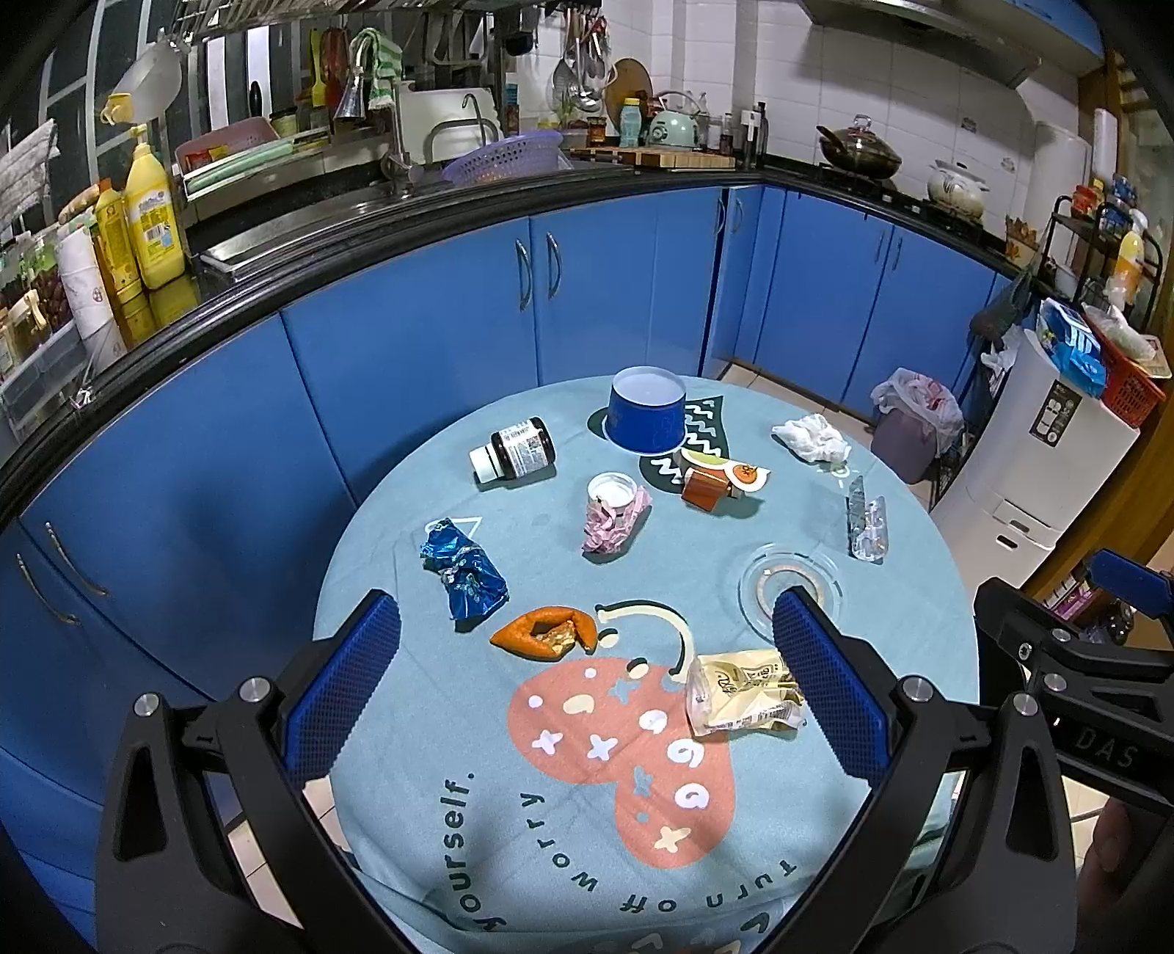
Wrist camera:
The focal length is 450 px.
[request] Please report the distance between the lens and the orange carton. [centimeters]
[reply] 35.3 cm.
[request] Please report the distance between the lens and the orange peel. [centimeters]
[reply] 28.7 cm.
[request] Please report the distance between the lens and the dark pill bottle. [centimeters]
[reply] 37.7 cm.
[request] Please report the distance between the lens and the upturned blue bowl. [centimeters]
[reply] 40.1 cm.
[request] Please report the distance between the lens and the crushed pink cup. [centimeters]
[reply] 35.1 cm.
[request] Please report the distance between the lens and the blue foil wrapper. [centimeters]
[reply] 31.2 cm.
[request] In terms of distance to the camera, which is greater: the teal cloth or the white tissue?
[reply] The white tissue.
[request] How far is the cream snack bag from where the picture was taken (centimeters)?
[reply] 23.4 cm.
